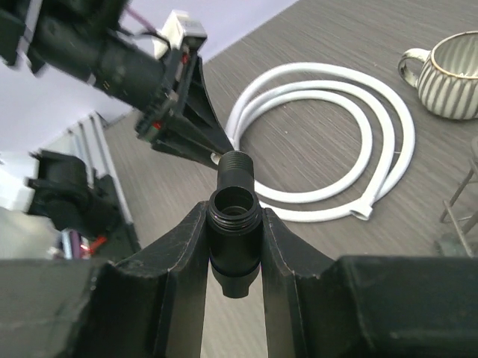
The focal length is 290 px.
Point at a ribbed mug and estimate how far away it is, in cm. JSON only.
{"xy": [445, 83], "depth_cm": 34.0}
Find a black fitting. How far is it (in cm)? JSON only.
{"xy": [229, 199], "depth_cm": 13.3}
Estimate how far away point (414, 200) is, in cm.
34.8
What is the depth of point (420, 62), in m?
0.374
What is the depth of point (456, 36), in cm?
35.9
